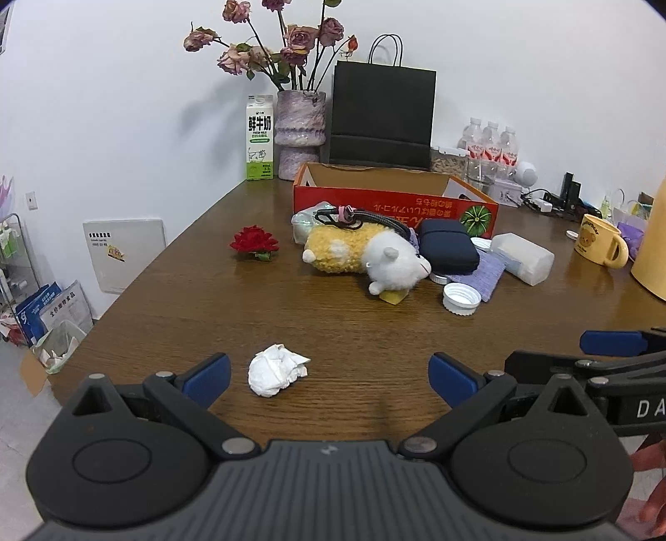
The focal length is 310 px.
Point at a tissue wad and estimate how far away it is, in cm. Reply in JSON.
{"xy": [277, 369], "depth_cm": 20.7}
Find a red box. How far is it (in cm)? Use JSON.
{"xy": [396, 202], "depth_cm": 45.0}
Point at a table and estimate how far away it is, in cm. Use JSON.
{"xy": [358, 333], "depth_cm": 27.9}
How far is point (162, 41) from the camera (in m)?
0.670
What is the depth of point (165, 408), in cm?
7.2
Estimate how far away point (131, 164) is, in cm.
88.0
